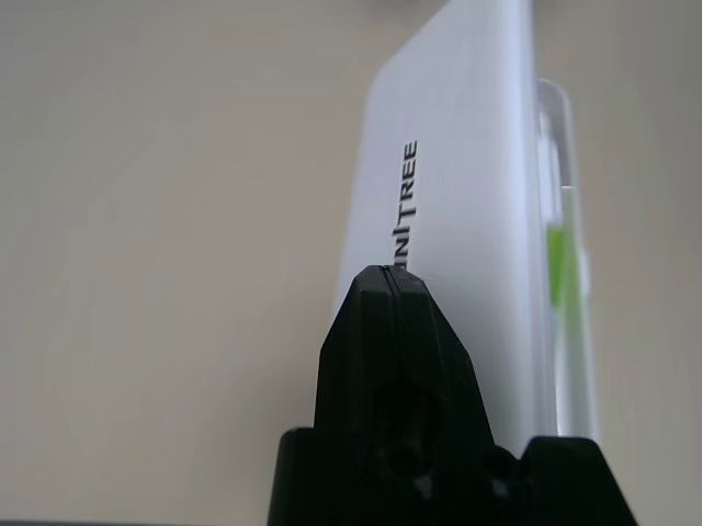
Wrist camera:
closer one (pixel 607,216, pixel 375,29) = pixel 607,216
pixel 269,469 depth estimate = 165 mm
pixel 468,136-to-pixel 204,418 depth gap = 42 mm
